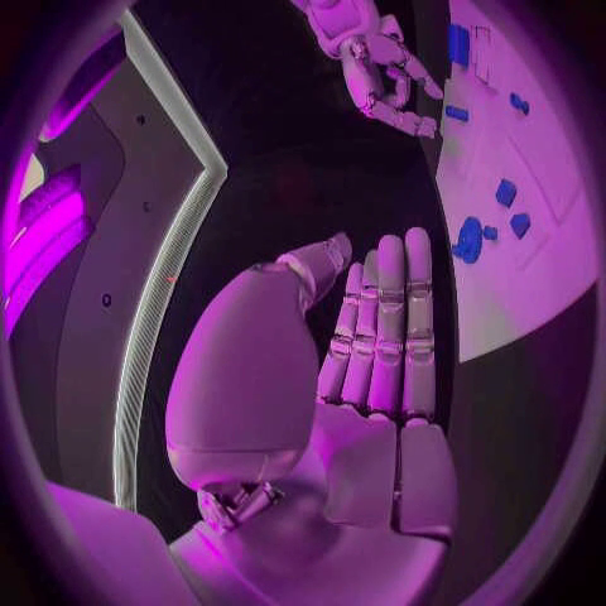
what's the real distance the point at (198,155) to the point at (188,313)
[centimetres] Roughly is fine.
around 136 centimeters
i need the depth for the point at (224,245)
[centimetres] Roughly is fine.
around 105 centimeters
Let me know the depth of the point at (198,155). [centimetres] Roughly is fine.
around 133 centimeters
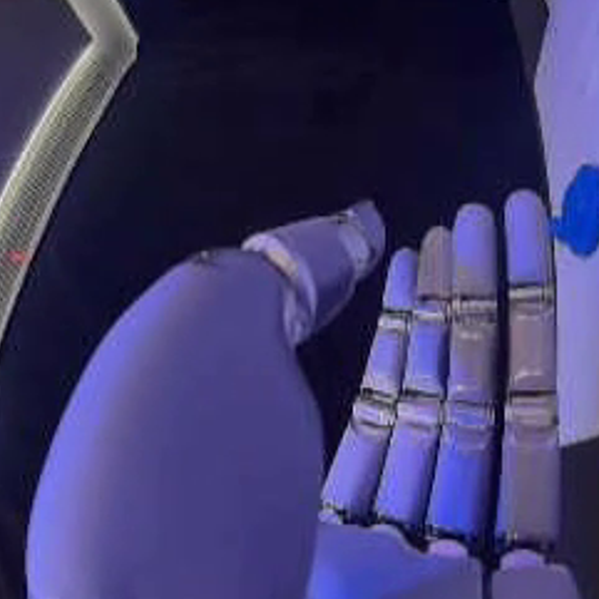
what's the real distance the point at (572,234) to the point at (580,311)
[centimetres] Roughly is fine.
around 5 centimeters
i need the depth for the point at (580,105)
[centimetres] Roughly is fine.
around 21 centimeters
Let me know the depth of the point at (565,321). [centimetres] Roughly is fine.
around 25 centimeters
